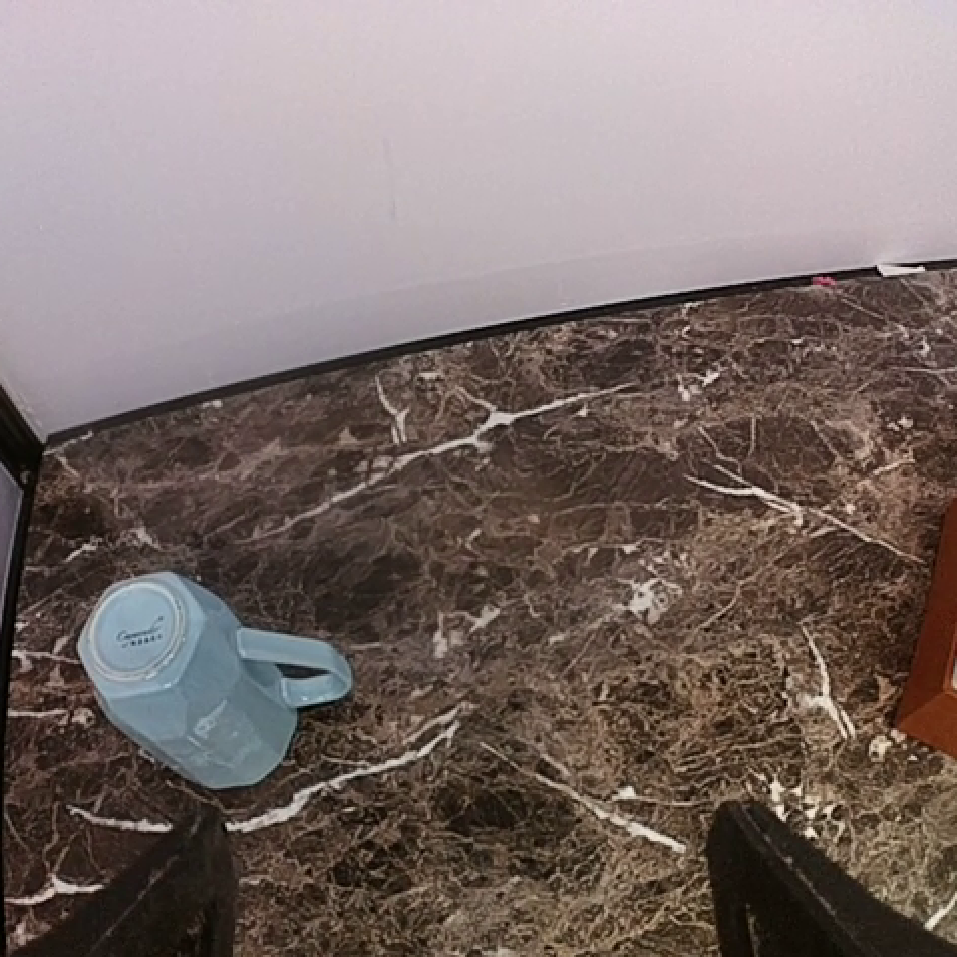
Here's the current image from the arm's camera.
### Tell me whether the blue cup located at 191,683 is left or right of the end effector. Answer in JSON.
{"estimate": "left"}

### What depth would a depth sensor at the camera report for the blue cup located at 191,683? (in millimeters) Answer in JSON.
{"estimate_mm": 257}

